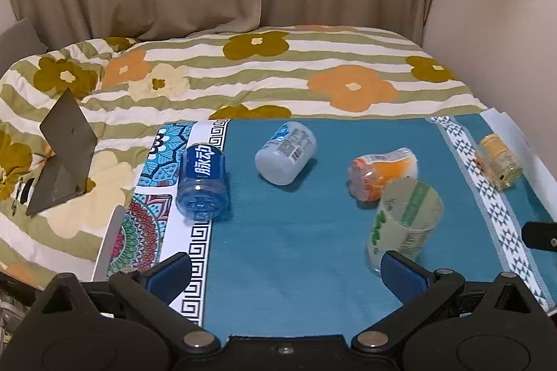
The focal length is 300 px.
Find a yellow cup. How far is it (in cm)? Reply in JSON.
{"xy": [499, 162], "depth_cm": 37.7}
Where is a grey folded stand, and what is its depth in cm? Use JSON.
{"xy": [61, 158], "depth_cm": 56.1}
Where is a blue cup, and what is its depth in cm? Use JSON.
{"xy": [203, 182], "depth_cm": 33.8}
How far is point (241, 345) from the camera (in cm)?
6.0
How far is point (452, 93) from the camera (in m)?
0.843
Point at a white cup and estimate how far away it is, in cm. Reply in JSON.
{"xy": [286, 158], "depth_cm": 37.5}
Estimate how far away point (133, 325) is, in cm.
6.0
